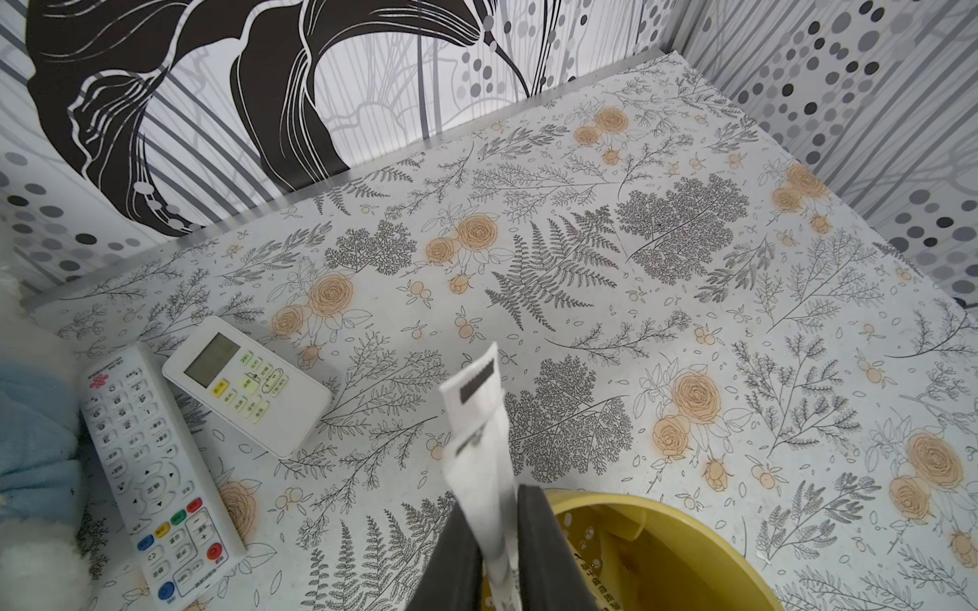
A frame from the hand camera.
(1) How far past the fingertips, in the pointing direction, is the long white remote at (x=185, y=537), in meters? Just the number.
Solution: 0.075
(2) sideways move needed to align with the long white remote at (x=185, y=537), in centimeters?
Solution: left by 20.2
